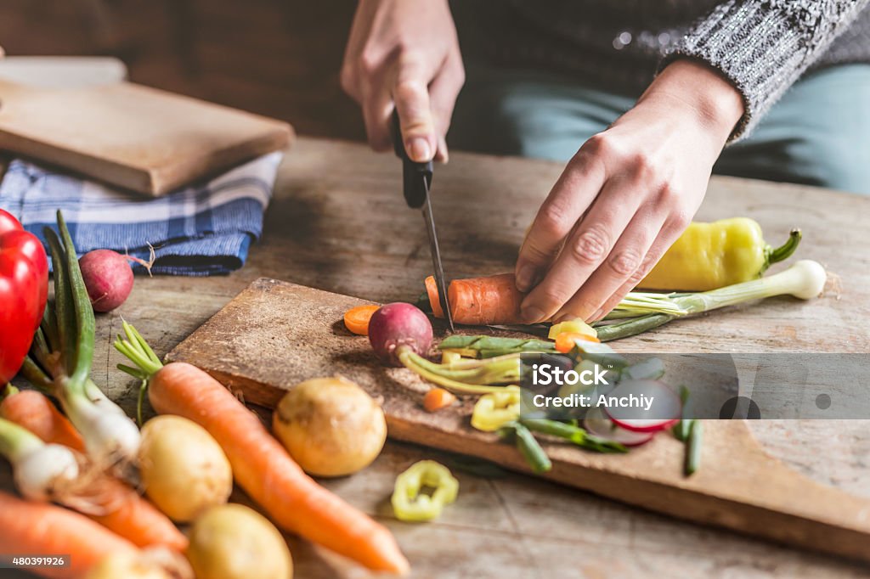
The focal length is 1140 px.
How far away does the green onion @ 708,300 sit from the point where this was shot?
69.8 centimeters

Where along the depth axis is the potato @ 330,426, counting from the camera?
56.4 centimeters

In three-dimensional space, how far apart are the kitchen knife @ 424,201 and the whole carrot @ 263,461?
20.7 centimeters

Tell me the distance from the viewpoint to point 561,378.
61.1 centimeters

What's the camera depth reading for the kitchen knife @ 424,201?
69.6 centimeters

